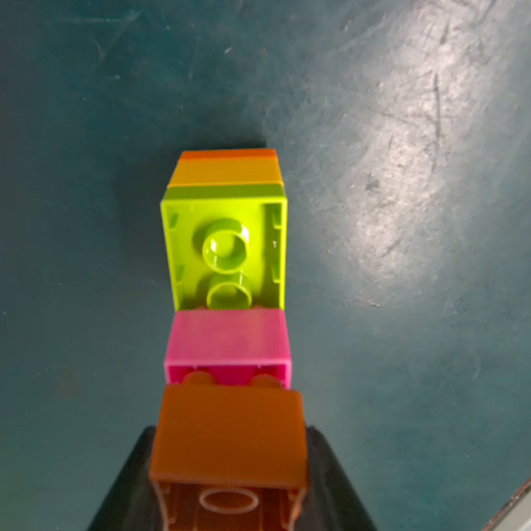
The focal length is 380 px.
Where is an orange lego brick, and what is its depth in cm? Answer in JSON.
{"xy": [231, 451], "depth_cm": 7.8}
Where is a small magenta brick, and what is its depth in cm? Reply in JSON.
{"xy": [231, 343], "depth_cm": 9.5}
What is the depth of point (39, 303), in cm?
16.1
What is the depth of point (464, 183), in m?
0.134
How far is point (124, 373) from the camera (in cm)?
18.0
